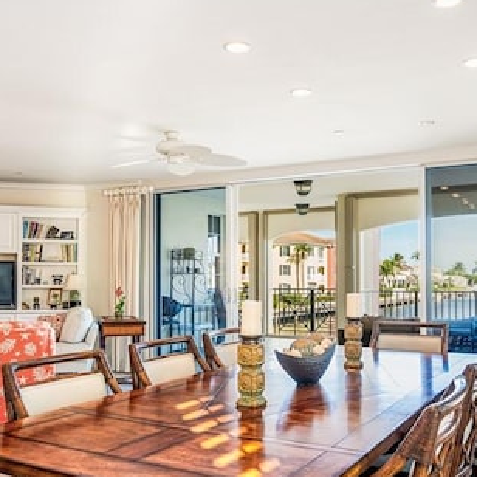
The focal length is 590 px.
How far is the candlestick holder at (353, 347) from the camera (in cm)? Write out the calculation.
Endpoints: (353, 318), (353, 370)
Physical span ≈ 27.5 cm
Span in the image = 370 - 318 = 52 px
Depth = focal length · physical span / span in the image = 590 · 27.5 / 52 = 312.0 cm
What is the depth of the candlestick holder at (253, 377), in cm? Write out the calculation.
Endpoints: (251, 336), (251, 410)
Physical span ≈ 27.4 cm
Span in the image = 410 - 336 = 74 px
Depth = focal length · physical span / span in the image = 590 · 27.4 / 74 = 218.5 cm
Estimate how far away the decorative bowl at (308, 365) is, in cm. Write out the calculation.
Endpoints: (274, 353), (335, 348)
Physical span ≈ 27.1 cm
Span in the image = √((335 - 274)² + (353 - 348)²) = 61 px
Depth = focal length · physical span / span in the image = 590 · 27.1 / 61 = 262.1 cm
